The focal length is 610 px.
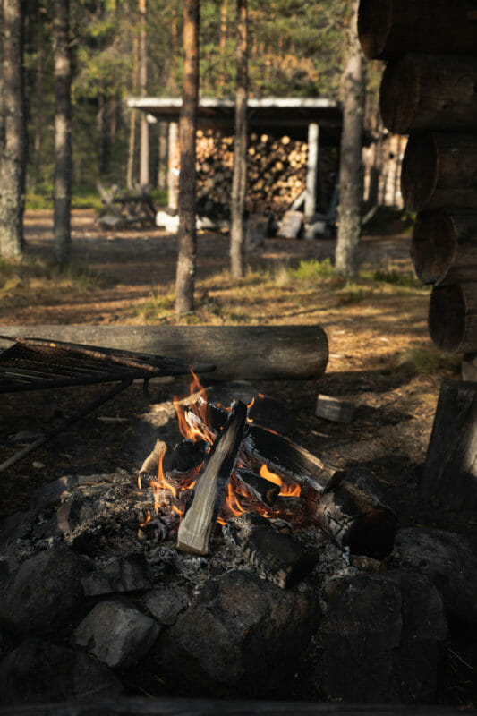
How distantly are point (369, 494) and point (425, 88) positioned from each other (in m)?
2.72

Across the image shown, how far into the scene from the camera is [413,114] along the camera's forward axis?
4102mm

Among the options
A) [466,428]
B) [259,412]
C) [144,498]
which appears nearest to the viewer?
[144,498]

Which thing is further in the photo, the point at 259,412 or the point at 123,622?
the point at 259,412

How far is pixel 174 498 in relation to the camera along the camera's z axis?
10.7ft

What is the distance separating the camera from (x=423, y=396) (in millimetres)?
5773

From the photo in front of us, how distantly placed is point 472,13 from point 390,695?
13.4 ft

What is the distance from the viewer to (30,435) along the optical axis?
14.8ft

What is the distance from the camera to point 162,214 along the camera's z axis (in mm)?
21078

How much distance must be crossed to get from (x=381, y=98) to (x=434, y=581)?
11.1ft

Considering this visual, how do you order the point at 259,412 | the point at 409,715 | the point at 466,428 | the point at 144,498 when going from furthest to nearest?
the point at 259,412, the point at 466,428, the point at 144,498, the point at 409,715

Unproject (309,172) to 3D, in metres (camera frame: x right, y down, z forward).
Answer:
(2.24, -5.89, 19.30)

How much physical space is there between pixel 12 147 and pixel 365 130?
12585mm

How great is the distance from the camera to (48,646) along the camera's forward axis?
231 cm

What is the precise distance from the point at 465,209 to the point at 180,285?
194 inches

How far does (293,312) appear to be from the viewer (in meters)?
9.24

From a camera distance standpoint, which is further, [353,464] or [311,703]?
[353,464]

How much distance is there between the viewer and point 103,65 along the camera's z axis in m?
27.1

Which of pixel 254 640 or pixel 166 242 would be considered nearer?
pixel 254 640

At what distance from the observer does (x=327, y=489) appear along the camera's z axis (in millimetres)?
3256

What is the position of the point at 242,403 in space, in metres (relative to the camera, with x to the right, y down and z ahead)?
(0.02, 0.27, 3.66)

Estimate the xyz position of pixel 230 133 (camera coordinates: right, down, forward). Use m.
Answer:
(-0.27, -7.58, 20.58)

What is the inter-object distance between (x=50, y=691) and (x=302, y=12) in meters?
27.4
